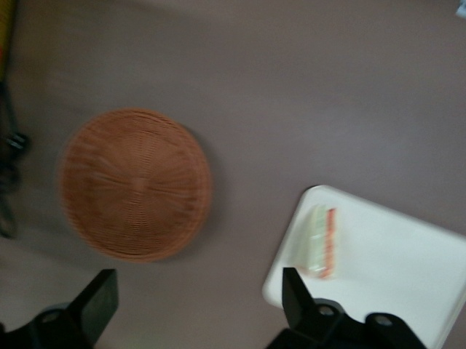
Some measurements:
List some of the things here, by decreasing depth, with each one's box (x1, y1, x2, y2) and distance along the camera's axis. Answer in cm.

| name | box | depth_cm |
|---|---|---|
| black cable | [0, 195, 17, 238] | 61.1 |
| round brown wicker basket | [60, 109, 212, 262] | 57.6 |
| white tray | [263, 185, 466, 349] | 57.0 |

